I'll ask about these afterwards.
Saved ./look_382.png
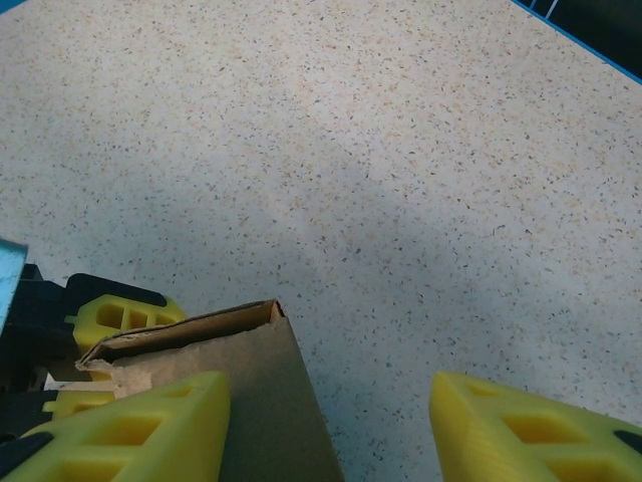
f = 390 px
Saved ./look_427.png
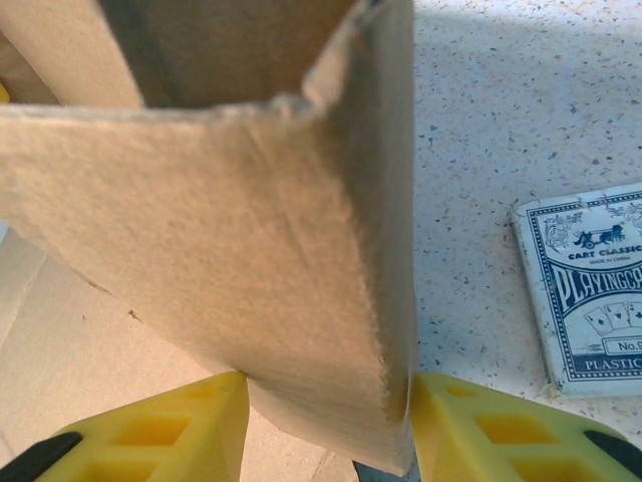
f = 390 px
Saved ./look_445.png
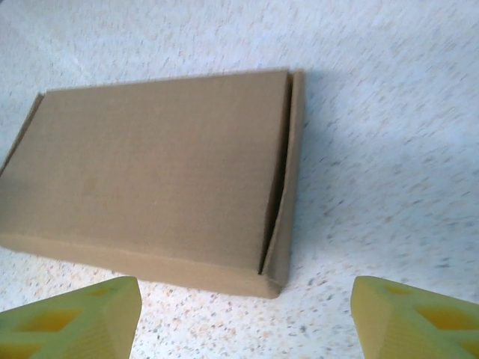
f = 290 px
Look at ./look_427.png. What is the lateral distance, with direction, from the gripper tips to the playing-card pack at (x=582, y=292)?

11.1cm to the right

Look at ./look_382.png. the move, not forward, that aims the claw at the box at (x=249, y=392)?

2.0cm to the left, 0.5cm down

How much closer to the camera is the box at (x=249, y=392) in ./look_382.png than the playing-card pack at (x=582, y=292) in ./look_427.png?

6.9cm

